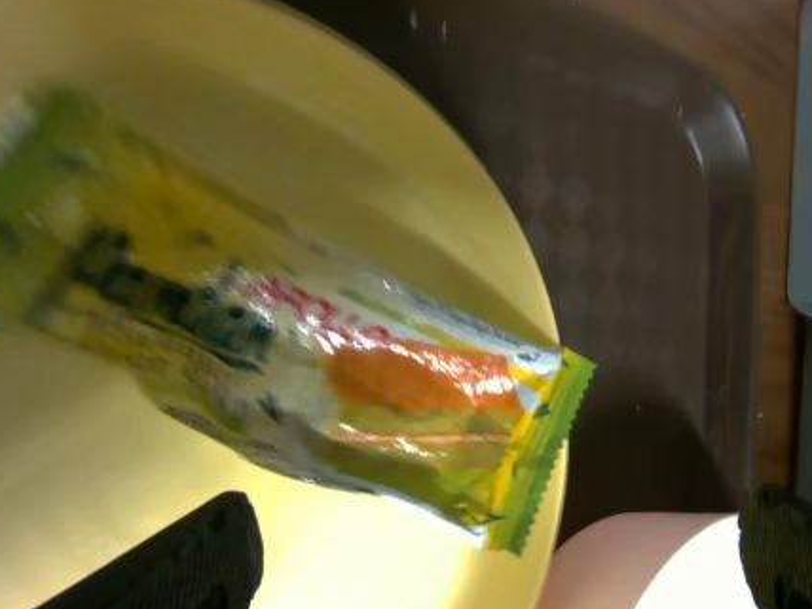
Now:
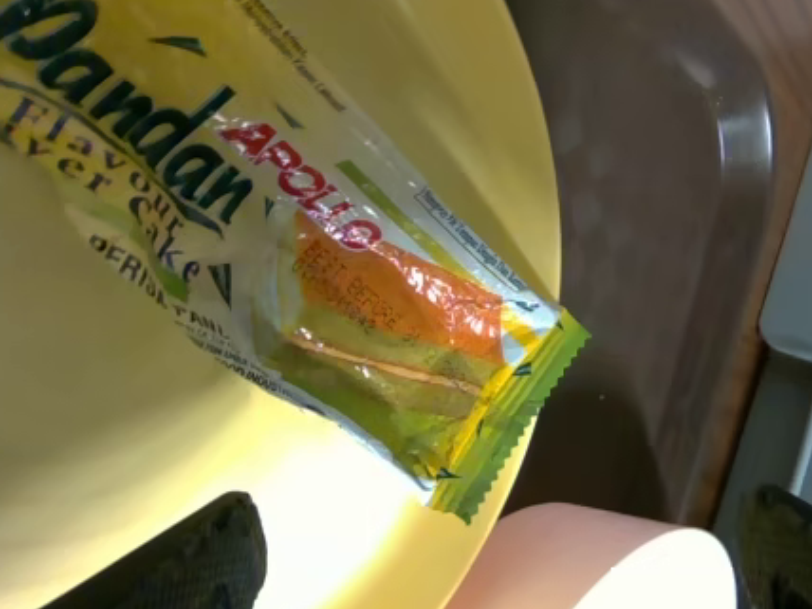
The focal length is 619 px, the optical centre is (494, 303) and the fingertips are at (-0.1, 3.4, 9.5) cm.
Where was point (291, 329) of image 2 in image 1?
[335, 429]
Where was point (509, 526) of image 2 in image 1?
[574, 545]
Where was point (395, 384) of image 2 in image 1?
[433, 451]
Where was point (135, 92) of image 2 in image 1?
[173, 285]
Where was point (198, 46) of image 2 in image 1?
[205, 238]
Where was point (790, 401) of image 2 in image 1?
out of view
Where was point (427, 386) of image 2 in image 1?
[461, 445]
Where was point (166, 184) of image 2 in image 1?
[210, 346]
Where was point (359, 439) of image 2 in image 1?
[410, 505]
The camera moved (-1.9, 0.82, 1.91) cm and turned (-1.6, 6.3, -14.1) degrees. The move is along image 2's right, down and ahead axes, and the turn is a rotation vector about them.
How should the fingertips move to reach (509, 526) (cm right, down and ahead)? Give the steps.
Match in image 1: (574, 545)
Lens distortion: small
Without the rotation = (574, 545) rotated by (1.6, -6.3, 14.1) degrees = (447, 528)
Disparity in x = 447 - 509 = -62 px
Pixels from centre = 447 - 494 = -47 px
Depth = (focal length · move right - pixels from centre · move ahead) / disparity = (619 · (-1.9) - (-47) · 1.91) / (-62) = (-1176.1 - (-89.77)) / (-62) = -1086.33 / (-62) = 17.5 cm
Right of the camera = (x - centre x) · depth / focal length = (509 - 494) · 17.5 / 619 = 0.4 cm
Down from the camera = (y - centre y) · depth / focal length = (526 - 303) · 17.5 / 619 = 6.3 cm
From the fingertips = (right, down, depth) - fingertips = (0.4, 6.3, 17.5) - (-0.1, 3.4, 9.5) = (0.5, 2.9, 8.0) cm
Between the fingers? no
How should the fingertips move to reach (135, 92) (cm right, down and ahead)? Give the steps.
Match in image 1: (173, 285)
Lens distortion: small
Without the rotation = (173, 285) rotated by (1.6, -6.3, 14.1) degrees = (98, 174)
Disparity in y = 174 - 92 = 82 px
Pixels from centre = 174 - 303 = -129 px
Depth = (focal length · move down - pixels from centre · move ahead) / disparity = (619 · 0.82 - (-129) · 1.91) / 82 = (507.58 - (-246.39)) / 82 = 753.97 / 82 = 9.2 cm
Right of the camera = (x - centre x) · depth / focal length = (135 - 494) · 9.2 / 619 = -5.3 cm
Down from the camera = (y - centre y) · depth / focal length = (92 - 303) · 9.2 / 619 = -3.1 cm
From the fingertips = (right, down, depth) - fingertips = (-5.3, -3.1, 9.2) - (-0.1, 3.4, 9.5) = (-5.2, -6.5, -0.3) cm
Between the fingers? no
